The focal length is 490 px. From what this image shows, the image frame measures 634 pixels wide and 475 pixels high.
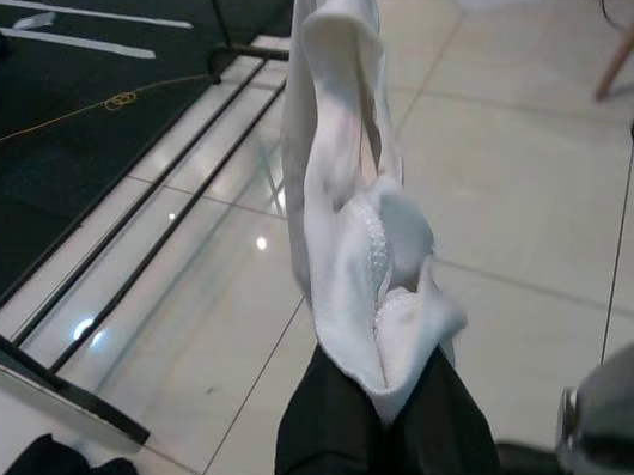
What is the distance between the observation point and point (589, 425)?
46.9cm

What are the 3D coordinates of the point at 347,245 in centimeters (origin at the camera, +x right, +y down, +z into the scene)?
(0.6, 0.2, 8.8)

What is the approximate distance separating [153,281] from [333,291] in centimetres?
102.2

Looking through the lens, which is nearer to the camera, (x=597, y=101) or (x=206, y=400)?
(x=206, y=400)

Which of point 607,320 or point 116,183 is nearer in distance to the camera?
point 607,320

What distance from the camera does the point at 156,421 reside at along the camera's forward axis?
0.84 m

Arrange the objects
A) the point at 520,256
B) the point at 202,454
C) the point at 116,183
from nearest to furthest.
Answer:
the point at 202,454
the point at 520,256
the point at 116,183

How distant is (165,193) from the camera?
3.901 ft

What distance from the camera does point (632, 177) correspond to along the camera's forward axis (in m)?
1.09

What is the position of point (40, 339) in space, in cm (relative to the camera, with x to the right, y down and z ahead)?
(-55.0, 20.3, 96.1)

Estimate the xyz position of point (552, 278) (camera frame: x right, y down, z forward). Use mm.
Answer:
(468, 81, 939)

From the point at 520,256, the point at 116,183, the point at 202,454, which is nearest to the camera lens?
the point at 202,454

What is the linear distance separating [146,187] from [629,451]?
109.9 centimetres

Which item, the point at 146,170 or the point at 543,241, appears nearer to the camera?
the point at 543,241

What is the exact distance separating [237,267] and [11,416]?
1.609 ft

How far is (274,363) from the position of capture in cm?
88.6

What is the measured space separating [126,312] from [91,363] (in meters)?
0.12

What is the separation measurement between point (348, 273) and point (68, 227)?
1180mm

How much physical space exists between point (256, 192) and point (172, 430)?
574 mm

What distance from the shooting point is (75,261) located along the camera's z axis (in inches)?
42.00

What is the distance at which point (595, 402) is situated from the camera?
1.489 ft

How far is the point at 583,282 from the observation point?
0.92m

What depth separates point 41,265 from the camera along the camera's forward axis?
1064 mm
